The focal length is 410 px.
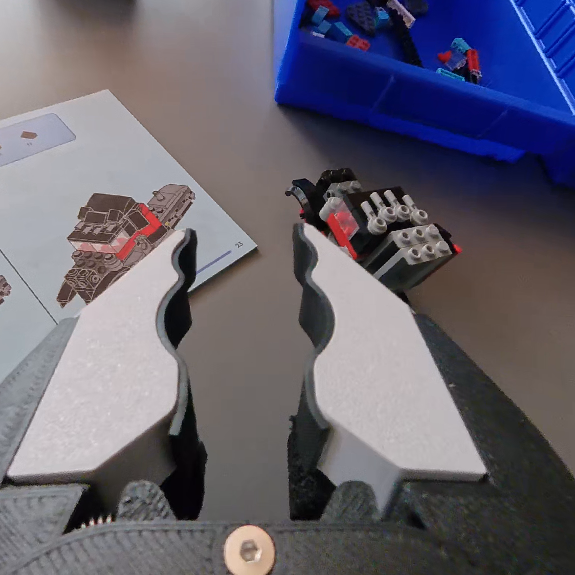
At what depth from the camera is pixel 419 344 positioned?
8.9cm

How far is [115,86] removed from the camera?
224 mm

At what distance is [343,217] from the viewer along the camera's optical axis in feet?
0.612

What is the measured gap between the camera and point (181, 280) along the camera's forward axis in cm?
10.3

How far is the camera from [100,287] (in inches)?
6.52

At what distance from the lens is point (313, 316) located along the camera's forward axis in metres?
0.107

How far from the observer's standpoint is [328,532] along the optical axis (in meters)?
0.054

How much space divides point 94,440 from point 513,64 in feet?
1.299

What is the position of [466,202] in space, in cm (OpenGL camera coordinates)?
(11.7, 5.7, -28.5)

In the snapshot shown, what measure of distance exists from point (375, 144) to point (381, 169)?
0.077ft

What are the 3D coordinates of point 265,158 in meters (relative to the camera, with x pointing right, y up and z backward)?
(-0.014, 0.076, -0.238)

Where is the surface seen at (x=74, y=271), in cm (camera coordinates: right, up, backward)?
(-9.0, 0.7, -16.5)

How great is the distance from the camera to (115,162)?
0.199 metres

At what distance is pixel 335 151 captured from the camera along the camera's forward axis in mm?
264

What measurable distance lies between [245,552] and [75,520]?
0.025 m

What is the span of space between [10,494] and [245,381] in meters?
0.116
